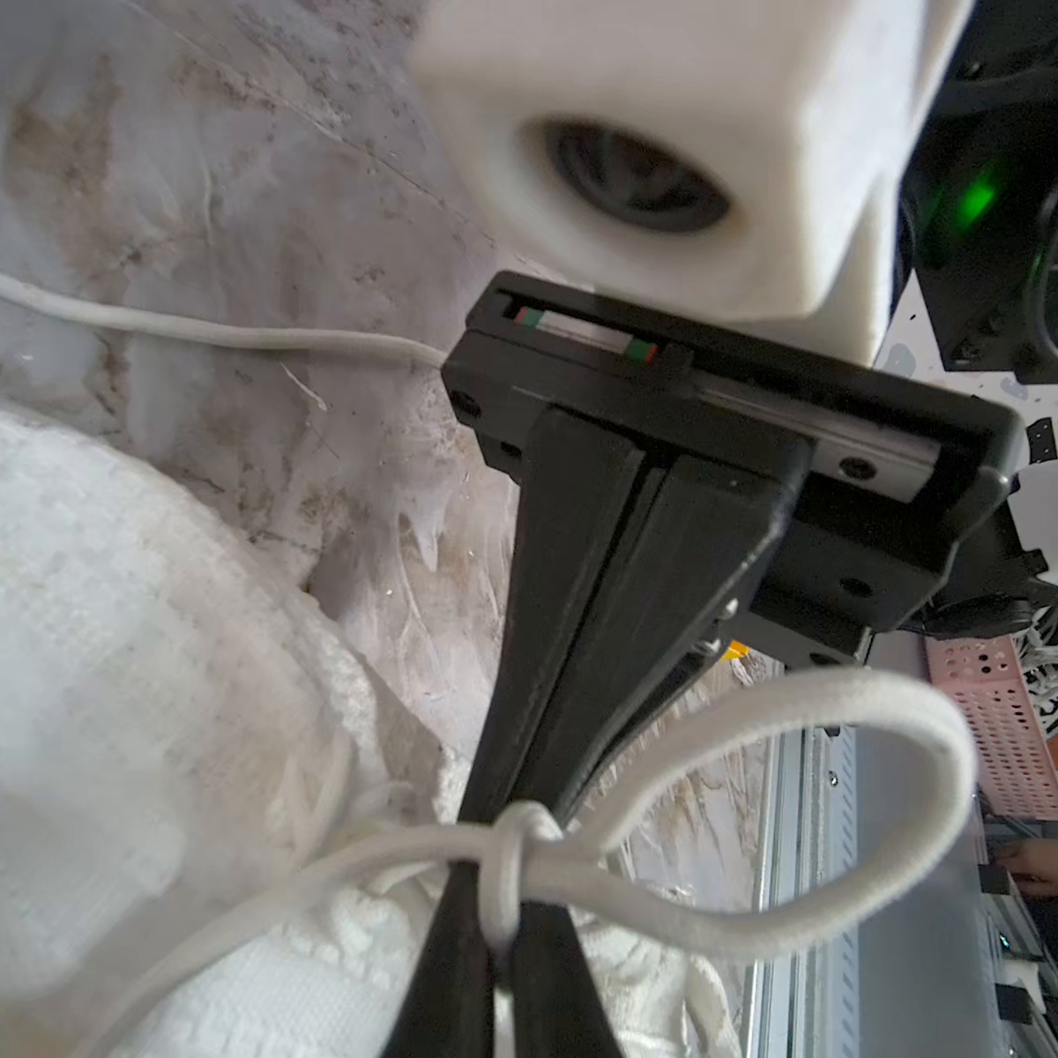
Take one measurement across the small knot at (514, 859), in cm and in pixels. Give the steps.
Actual size ≈ 2.0 cm
Edge pixels: (480, 930), (540, 805)
Size in the image = √((540 − 480)² + (930 − 805)²) = 139 px
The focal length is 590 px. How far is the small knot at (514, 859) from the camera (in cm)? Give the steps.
Depth = focal length × actual size ÷ size in the image = 590 × 2.0 ÷ 139 = 8.5 cm
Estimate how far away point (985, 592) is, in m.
0.368
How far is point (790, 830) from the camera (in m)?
0.350
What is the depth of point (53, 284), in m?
0.139
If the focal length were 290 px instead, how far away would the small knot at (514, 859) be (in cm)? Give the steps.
Depth = focal length × actual size ÷ size in the image = 290 × 2.0 ÷ 139 = 4.2 cm
